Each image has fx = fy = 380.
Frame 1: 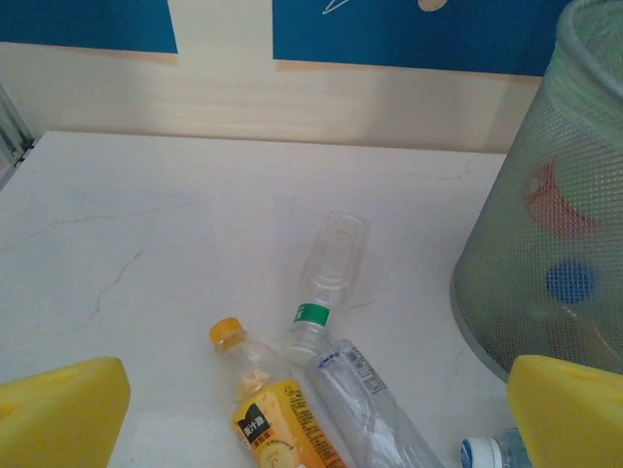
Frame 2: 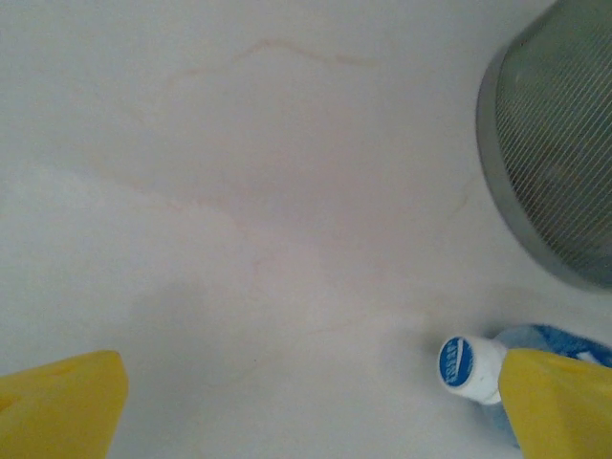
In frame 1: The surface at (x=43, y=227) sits 45.8 centimeters from the camera.
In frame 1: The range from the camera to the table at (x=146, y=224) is 47.1 centimeters.
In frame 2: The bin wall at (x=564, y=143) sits 20.3 centimeters from the camera.
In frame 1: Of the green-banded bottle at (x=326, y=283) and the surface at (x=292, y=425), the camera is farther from the green-banded bottle at (x=326, y=283).
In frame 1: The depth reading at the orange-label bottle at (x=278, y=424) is 27.8 centimeters.
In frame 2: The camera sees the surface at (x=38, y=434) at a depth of 6.7 centimeters.
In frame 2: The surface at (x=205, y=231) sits 18.7 centimeters from the camera.
